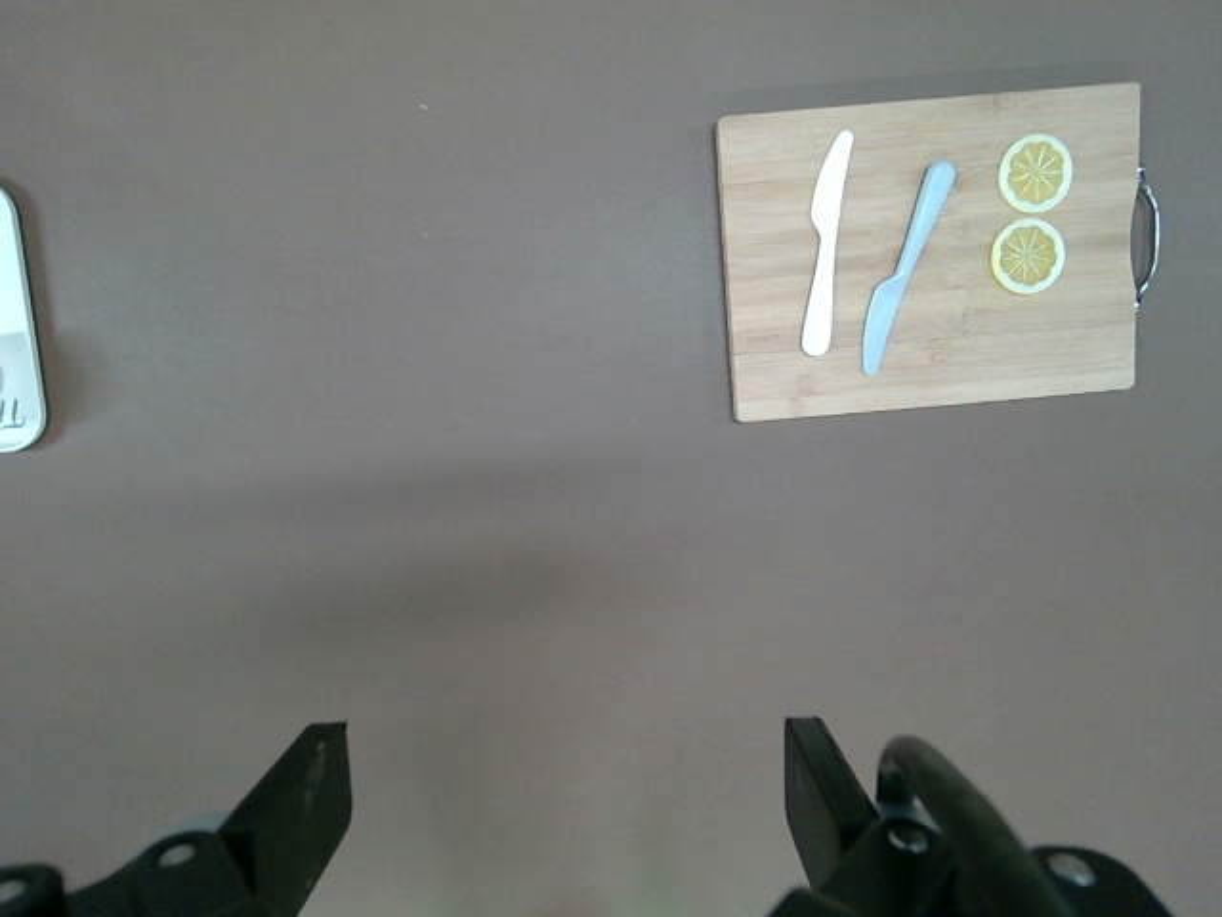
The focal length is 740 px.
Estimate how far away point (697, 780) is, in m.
0.66
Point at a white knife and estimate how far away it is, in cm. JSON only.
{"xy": [827, 239], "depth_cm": 58.5}
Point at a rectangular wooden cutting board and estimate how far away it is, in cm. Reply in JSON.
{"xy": [953, 365], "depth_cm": 60.1}
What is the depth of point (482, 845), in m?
0.67
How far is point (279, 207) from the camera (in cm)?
58.9
